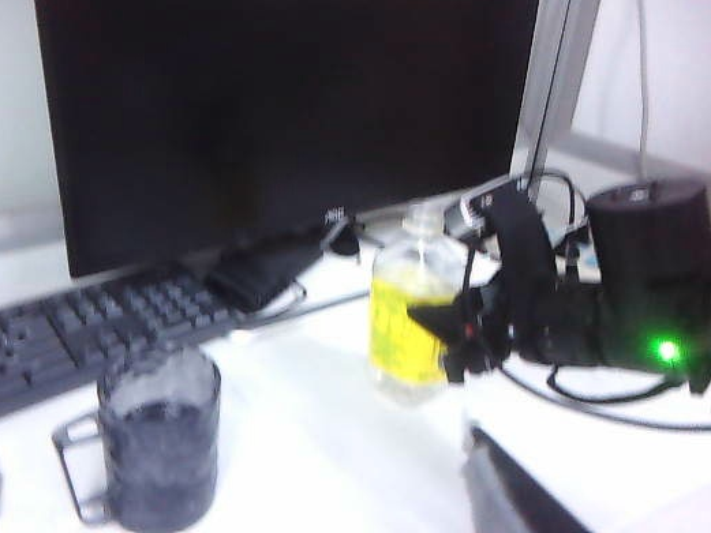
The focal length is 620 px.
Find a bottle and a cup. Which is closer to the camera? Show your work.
Bottle: pixel (419, 267), depth ≈ 46.7 cm
Cup: pixel (158, 475), depth ≈ 37.4 cm
Depths: 37.4 < 46.7
Answer: cup
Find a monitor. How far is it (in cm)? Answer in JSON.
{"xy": [277, 56], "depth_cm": 54.3}
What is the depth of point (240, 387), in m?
0.528
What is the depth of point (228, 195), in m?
0.573
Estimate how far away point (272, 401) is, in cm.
51.5
